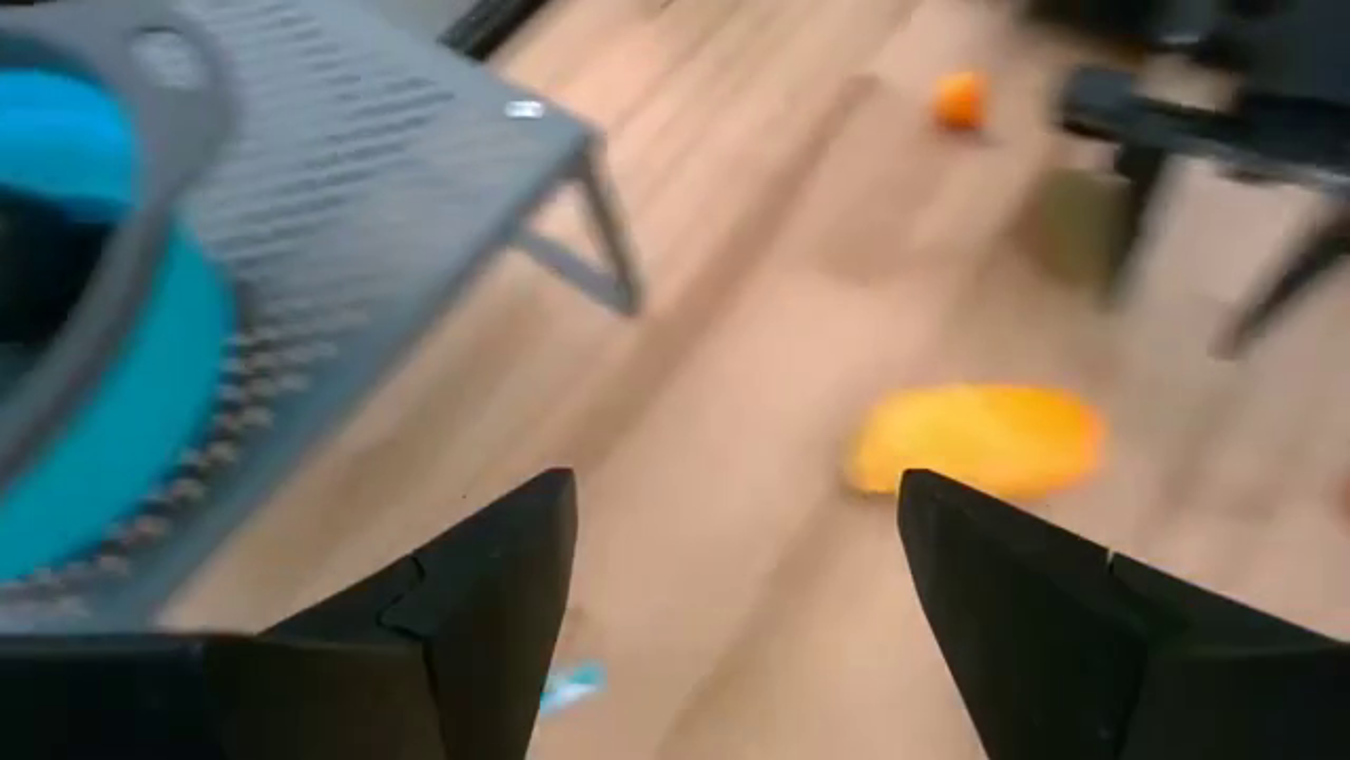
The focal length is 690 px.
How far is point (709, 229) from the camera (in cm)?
43.6
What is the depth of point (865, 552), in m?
0.351
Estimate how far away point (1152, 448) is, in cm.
35.8
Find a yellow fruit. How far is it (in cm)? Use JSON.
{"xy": [975, 440], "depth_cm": 32.1}
